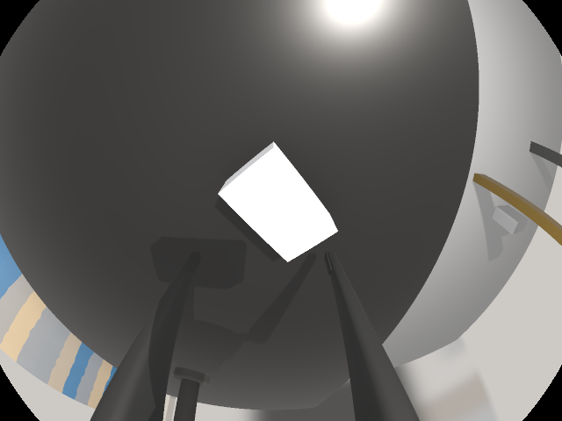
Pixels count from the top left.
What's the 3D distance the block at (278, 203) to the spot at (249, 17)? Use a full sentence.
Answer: The distance of the block at (278, 203) from the spot at (249, 17) is about 0.102 meters.
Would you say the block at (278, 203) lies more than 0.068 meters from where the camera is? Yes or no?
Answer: Yes.
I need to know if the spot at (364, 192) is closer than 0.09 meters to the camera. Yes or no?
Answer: No.
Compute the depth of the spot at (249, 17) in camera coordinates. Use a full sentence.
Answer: The spot at (249, 17) appears at a camera distance of 0.068 meters.
